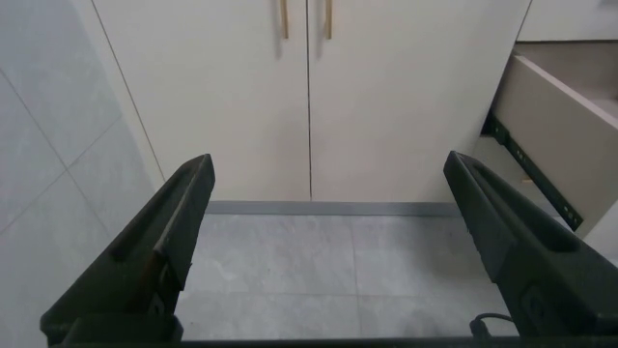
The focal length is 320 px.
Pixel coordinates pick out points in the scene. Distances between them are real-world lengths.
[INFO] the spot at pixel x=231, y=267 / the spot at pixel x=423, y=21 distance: 780mm
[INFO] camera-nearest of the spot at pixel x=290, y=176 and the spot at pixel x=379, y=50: The spot at pixel x=379, y=50
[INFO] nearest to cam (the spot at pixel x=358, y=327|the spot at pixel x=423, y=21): The spot at pixel x=423, y=21
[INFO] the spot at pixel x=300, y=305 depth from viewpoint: 813mm
